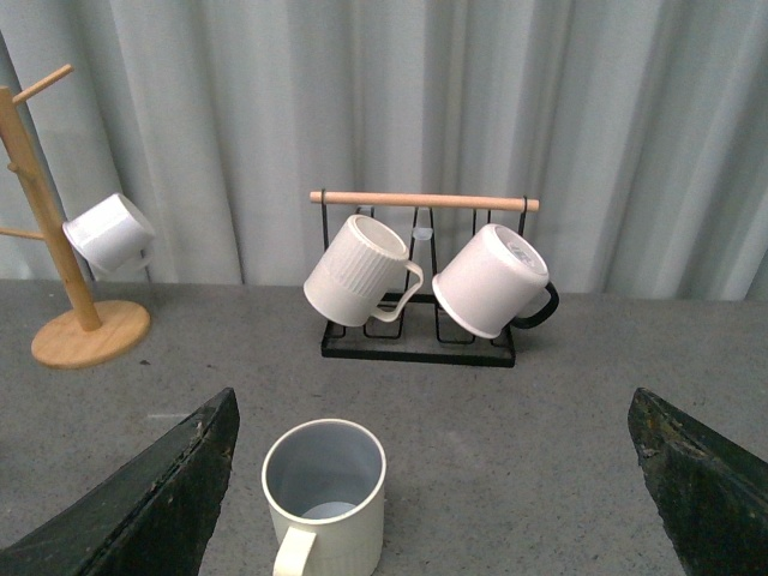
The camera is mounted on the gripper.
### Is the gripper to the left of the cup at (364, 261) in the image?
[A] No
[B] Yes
[A]

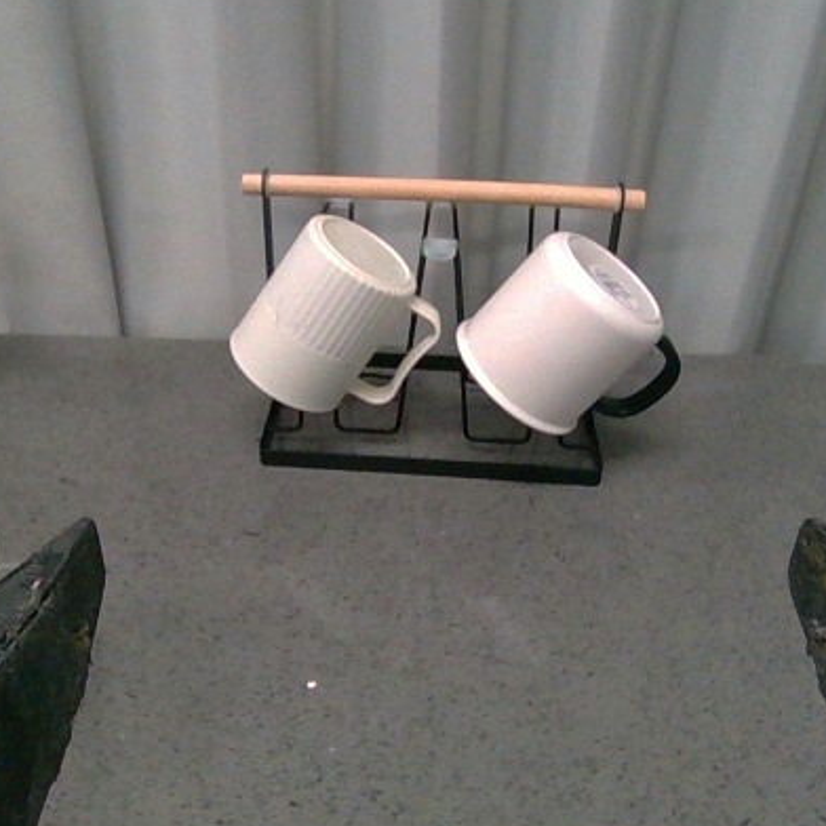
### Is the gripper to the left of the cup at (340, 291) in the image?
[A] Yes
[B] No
[B]

